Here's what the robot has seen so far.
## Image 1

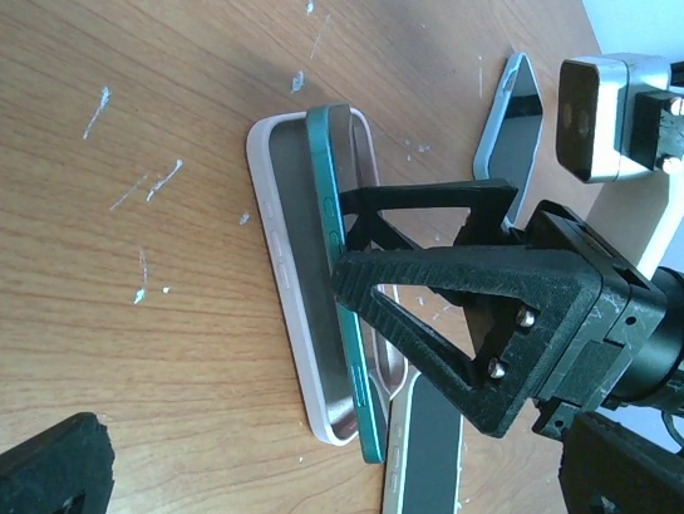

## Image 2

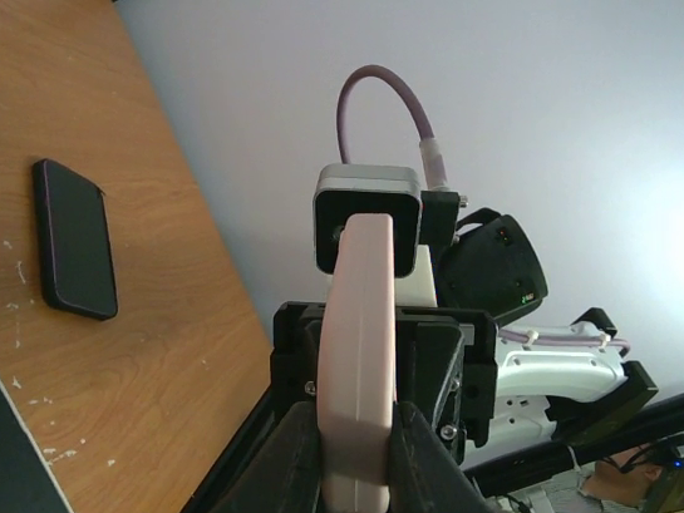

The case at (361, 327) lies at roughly 8.7 cm from the camera.
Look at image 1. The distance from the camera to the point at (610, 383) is 16.4 cm.
